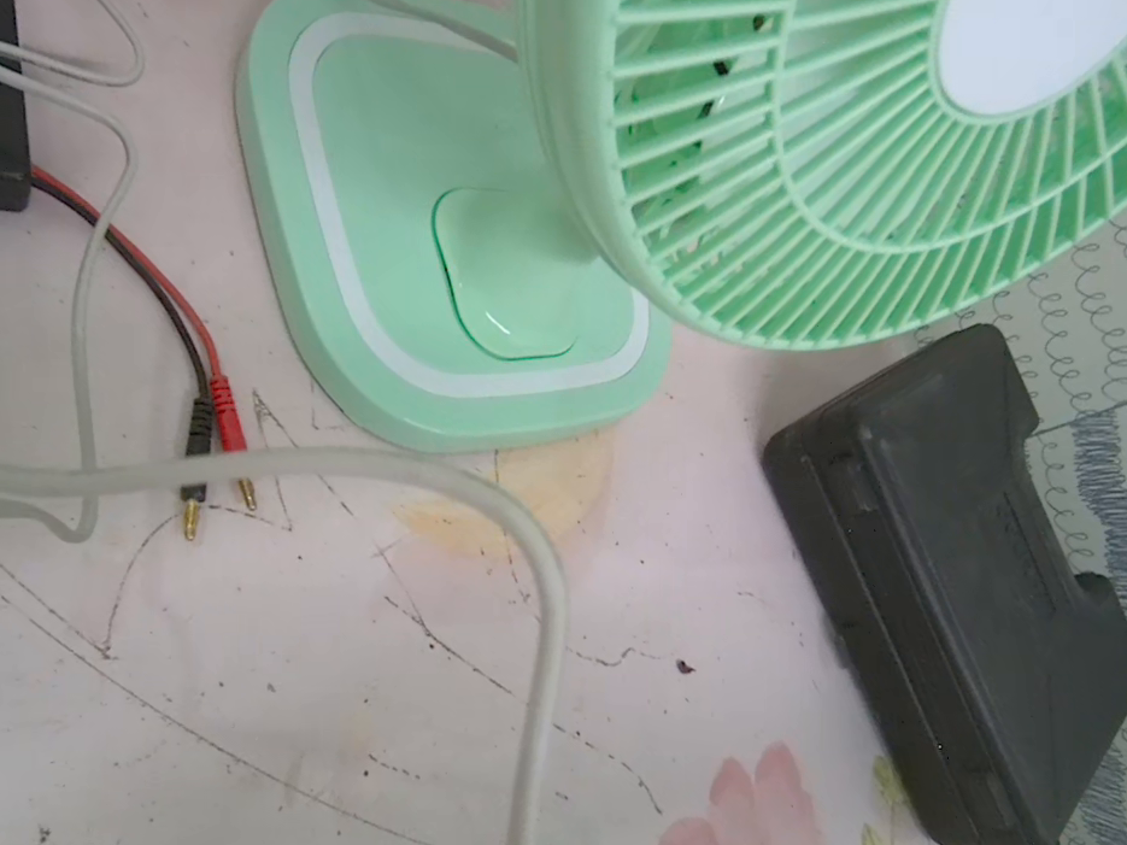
the black case at pixel column 995, row 656 measured length: 23.4 centimeters
est. distance the green desk fan at pixel column 874, row 48 to the black case at pixel column 995, row 656: 33.2 centimeters
distant one of the green desk fan, the black case at pixel column 995, row 656: the black case
